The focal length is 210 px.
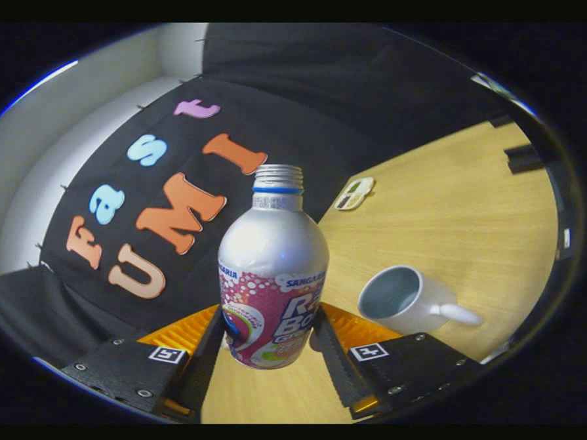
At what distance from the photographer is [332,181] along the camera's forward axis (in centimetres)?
93.8

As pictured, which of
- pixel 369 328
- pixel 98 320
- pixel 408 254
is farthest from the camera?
pixel 98 320

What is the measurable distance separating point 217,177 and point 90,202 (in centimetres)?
72.1

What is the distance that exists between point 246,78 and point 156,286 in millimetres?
1265

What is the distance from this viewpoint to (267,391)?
0.964ft

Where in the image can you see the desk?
[446, 204]

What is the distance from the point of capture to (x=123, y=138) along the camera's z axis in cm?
78.0

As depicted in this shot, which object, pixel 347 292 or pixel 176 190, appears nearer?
pixel 347 292

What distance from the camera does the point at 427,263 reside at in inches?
10.35

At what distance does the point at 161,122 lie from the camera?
2.650 feet

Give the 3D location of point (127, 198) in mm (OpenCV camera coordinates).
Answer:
(-769, -133, 786)

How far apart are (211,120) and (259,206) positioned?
97.8 cm

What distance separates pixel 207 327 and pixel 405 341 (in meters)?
0.105

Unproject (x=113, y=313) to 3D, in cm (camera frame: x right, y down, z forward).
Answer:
(-95.1, 57.6, 73.6)

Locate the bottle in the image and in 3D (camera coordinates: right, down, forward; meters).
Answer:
(273, 266), at (-0.009, 0.024, 0.095)

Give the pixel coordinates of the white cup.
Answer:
(406,299)

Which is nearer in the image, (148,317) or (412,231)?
(412,231)

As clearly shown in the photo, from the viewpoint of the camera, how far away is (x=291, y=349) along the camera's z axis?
0.117m

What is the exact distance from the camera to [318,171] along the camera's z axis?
3.040ft

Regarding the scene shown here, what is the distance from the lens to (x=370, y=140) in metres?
0.936
